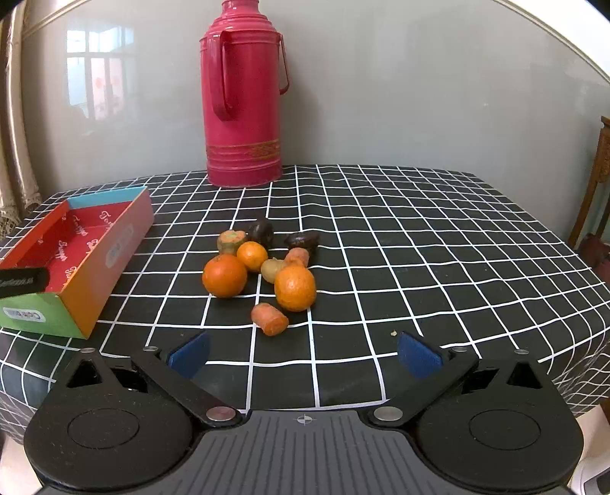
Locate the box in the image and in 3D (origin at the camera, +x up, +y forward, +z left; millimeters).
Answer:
[110,244], at (20, 250, 205)

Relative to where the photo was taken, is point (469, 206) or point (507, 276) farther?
point (469, 206)

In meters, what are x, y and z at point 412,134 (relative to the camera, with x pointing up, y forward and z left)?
(0.300, 0.578, -0.250)

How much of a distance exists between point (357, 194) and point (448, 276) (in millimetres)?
232

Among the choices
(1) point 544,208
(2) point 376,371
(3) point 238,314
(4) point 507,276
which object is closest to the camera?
(2) point 376,371

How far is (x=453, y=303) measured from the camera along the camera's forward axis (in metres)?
0.25

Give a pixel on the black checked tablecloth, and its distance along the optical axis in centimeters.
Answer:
(419, 248), 32.9 centimeters

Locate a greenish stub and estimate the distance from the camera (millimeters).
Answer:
(230, 241), 293 millimeters

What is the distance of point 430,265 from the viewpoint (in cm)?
30.0

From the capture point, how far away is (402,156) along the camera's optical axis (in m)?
0.61

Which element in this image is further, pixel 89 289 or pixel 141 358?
pixel 89 289

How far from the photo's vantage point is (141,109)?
49.3 centimetres

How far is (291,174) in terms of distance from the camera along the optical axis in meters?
0.54

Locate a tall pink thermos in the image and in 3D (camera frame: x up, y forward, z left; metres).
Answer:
(243, 95), at (0.268, 0.391, 0.097)

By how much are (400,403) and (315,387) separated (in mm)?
132

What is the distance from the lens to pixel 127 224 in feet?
0.95

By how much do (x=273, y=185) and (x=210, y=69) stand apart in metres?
0.23

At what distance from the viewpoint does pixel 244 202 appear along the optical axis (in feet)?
1.40

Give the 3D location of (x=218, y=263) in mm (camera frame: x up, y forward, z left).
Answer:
(0, 242, 75)

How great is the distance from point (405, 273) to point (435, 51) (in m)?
0.56

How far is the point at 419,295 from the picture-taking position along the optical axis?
0.26 m
